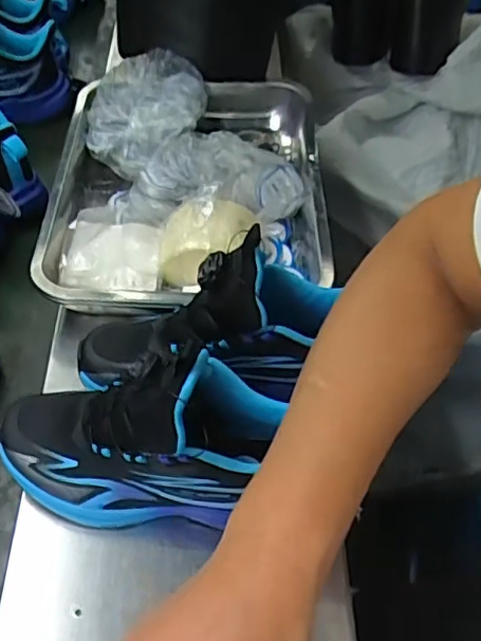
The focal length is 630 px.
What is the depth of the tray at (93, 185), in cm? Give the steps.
Edge pixels: (30, 261), (334, 261)
Actual size ≈ 30.9 cm
Size in pixels = 334 - 30 = 304 px
Distance from the camera = focal length * actual size / size in pixels = 630 * 30.9 / 304 = 64.0 cm
